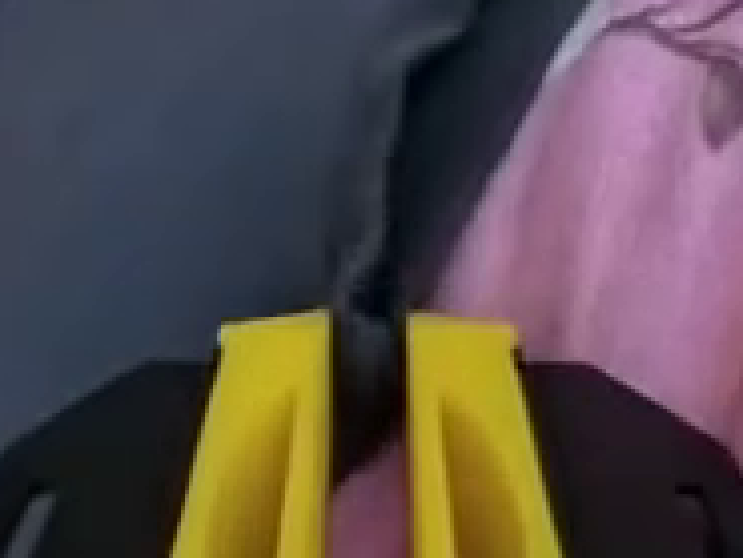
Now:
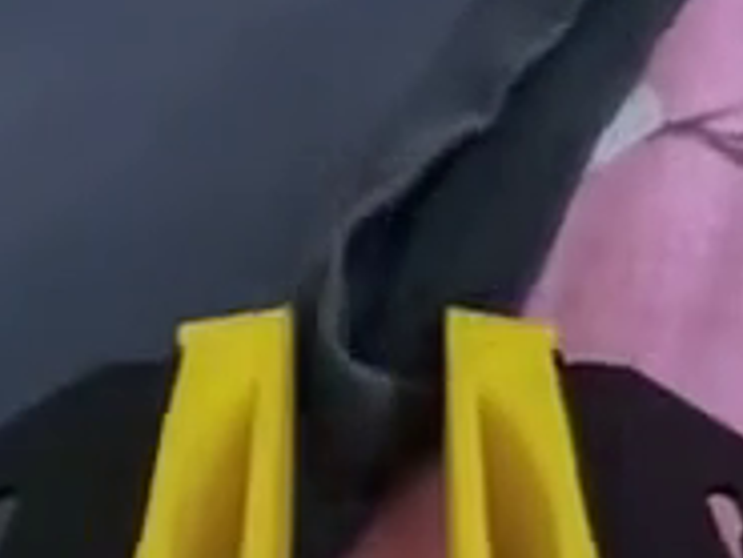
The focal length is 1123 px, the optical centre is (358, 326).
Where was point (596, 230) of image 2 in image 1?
[547, 137]
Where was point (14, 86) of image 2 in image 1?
[87, 62]
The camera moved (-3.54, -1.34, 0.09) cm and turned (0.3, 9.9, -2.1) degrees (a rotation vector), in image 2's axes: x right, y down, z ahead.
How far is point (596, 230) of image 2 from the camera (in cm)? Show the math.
In image 1: (547, 137)
Lens distortion: small
Corrected for the turn = (547, 137) rotated by (-0.3, -9.9, 2.1) degrees = (358, 149)
Shift in x = 358 - 596 = -238 px
Pixels from centre = 358 - 358 = 0 px
Depth = (focal length * move right - pixels from centre * move ahead) / shift = (1123 * (-3.54) - 0 * 0.09) / (-238) = (-3975.42 - 0) / (-238) = -3975.42 / (-238) = 16.7 cm
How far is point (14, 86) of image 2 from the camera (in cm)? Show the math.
In image 1: (87, 62)
Lens distortion: too large to triangulate
Depth by eye ≈ 30.5 cm
